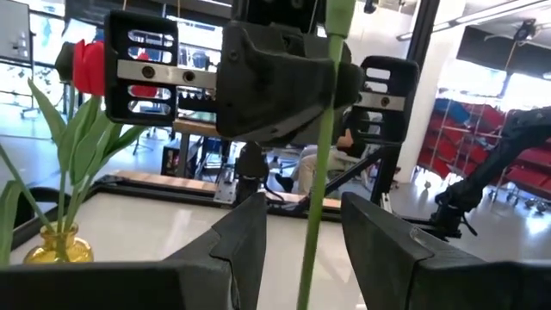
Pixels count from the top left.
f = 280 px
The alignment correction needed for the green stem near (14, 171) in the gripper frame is 27.9cm to the left and 5.4cm down.
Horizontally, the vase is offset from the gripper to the left.
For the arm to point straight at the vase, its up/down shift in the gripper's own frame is 15.8cm down.
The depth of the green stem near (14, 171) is 28.1cm.
